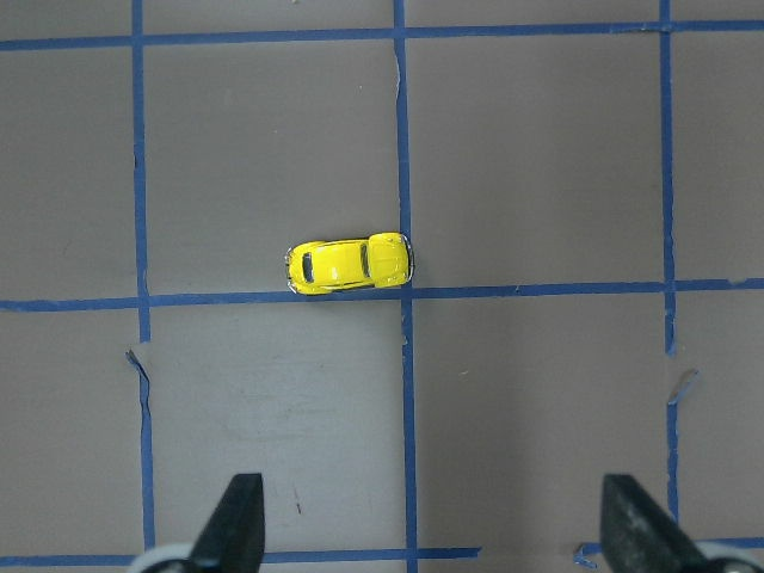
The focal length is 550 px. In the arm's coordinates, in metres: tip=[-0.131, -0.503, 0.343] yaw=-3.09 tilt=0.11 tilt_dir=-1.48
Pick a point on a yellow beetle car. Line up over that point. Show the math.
Yellow beetle car: pixel (350, 265)
Where the gripper would land: (401, 352)
Offset right in the image ~ -0.043 m
Offset up in the image ~ 0.078 m
Image right, in the arm's axes = (cos(yaw), sin(yaw)) = (cos(-3.09), sin(-3.09)) = (-0.999, -0.052)
Image up, in the arm's axes = (-sin(yaw), cos(yaw)) = (0.052, -0.999)
Move = offset right * image right + offset up * image up = -0.043 * (-0.999, -0.052) + 0.078 * (0.052, -0.999) = (0.047, -0.076) m
Goal = tip + move = (-0.131, -0.503) + (0.047, -0.076) = (-0.084, -0.579) m
Length of the move = sqrt(0.047**2 + (-0.076)**2) = 0.089 m
Lined up already (within 0.02 m)? 0.089 >= 0.02, so no
